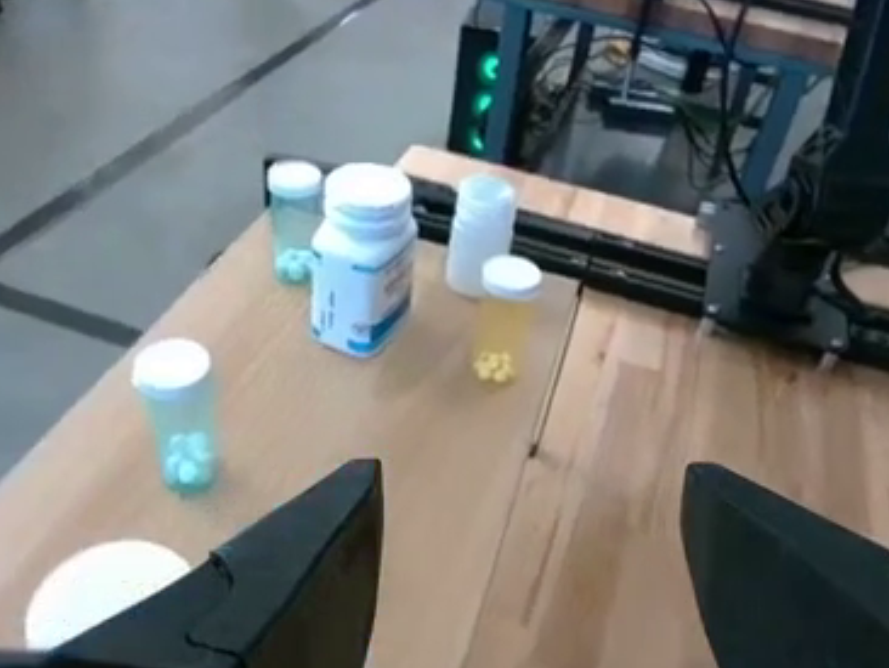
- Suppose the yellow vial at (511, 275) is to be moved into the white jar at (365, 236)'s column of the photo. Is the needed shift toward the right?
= no
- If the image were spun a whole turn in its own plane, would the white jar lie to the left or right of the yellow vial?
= left
